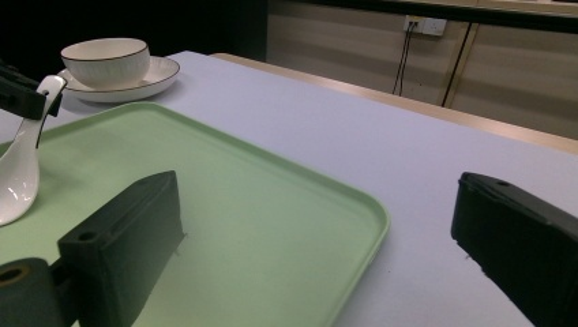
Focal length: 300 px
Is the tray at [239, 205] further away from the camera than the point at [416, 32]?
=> no
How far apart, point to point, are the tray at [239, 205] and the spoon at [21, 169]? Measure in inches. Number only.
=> 7.4
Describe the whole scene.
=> A pale green tray lies on a light-coloured table, with a white bowl on a dark-rimmed saucer behind it. A white spoon is held by a dark gripper at the left, and two dark gripper fingers show in the foreground. In the background there is a wall with a power socket and cables.
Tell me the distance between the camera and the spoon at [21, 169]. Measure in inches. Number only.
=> 9.9
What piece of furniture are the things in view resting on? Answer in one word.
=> Table
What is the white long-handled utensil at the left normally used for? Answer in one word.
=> Eating
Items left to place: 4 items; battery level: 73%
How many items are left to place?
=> There are 4 items left to place.
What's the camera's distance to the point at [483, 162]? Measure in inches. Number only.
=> 12.8
